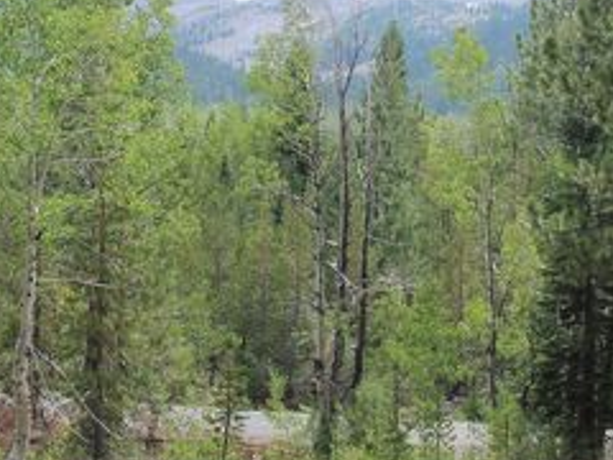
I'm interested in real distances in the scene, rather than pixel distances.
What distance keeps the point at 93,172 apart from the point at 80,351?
3462 millimetres

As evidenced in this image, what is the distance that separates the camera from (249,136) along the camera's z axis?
49672 millimetres

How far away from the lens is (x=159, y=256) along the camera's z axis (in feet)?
77.0

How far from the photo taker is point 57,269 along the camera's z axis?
71.3 feet

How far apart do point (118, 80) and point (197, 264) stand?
2537cm

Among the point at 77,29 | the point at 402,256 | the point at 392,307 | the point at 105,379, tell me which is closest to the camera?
the point at 77,29

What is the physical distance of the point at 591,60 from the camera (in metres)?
17.9

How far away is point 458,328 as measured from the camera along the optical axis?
78.4 ft

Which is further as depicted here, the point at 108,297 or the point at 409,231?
the point at 409,231

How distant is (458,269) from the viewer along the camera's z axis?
147 ft

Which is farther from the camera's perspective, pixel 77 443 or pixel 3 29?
pixel 77 443

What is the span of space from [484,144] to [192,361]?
8713 millimetres

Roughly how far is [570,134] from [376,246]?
48.8 ft

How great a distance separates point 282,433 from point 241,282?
19187mm

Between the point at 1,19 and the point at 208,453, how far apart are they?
9268 mm

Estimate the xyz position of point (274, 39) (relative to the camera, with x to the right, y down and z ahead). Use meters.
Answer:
(-0.76, -4.50, 28.98)

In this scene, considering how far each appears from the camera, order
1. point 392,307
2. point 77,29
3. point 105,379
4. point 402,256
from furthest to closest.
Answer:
point 402,256, point 392,307, point 105,379, point 77,29

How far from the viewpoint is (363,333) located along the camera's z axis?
2869 cm

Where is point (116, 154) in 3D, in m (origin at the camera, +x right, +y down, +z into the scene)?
(-2.50, -0.99, 16.13)

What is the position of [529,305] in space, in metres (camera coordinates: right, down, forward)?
(4.20, 1.41, 23.22)

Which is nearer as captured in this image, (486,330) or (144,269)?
(144,269)

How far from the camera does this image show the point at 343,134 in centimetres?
2420

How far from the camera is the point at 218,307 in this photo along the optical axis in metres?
42.7
